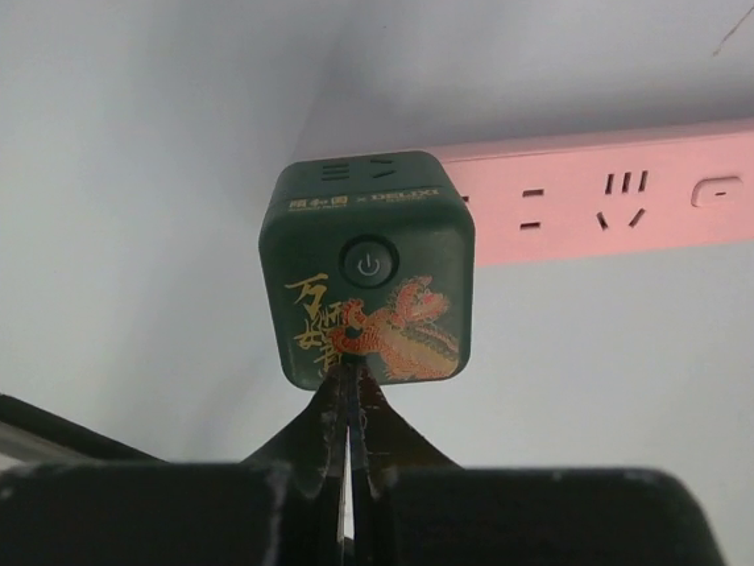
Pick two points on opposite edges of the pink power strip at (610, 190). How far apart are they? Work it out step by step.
Physical size ≈ 4.2 cm
Edges: (606, 144), (617, 253)
Size in pixels = √((617 − 606)² + (253 − 144)²) = 110 px
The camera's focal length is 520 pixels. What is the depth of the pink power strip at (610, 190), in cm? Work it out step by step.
Distance from the camera = focal length × physical size / size in pixels = 520 × 4.2 / 110 = 19.9 cm
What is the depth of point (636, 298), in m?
0.240
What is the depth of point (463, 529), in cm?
3.2
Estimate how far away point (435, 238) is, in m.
0.130
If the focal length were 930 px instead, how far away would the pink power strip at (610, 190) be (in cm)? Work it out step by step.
Distance from the camera = focal length × physical size / size in pixels = 930 × 4.2 / 110 = 35.5 cm
